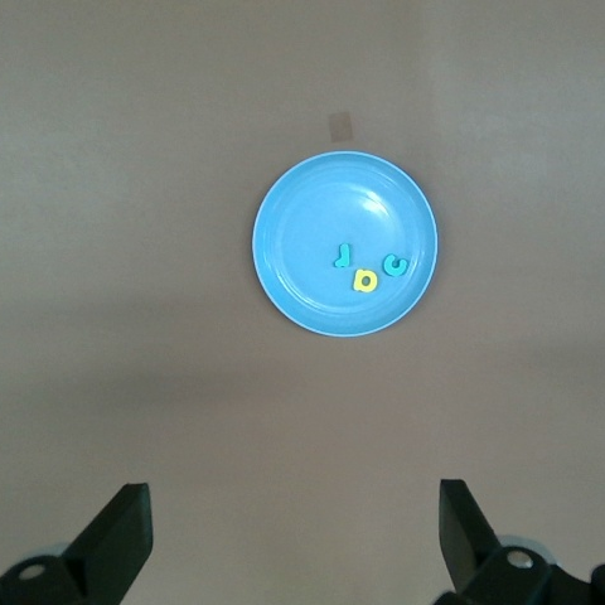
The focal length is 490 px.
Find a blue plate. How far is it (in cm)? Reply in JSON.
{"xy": [345, 232], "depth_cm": 53.8}
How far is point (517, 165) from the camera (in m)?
0.532
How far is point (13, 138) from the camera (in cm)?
51.8
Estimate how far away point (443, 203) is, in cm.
53.8
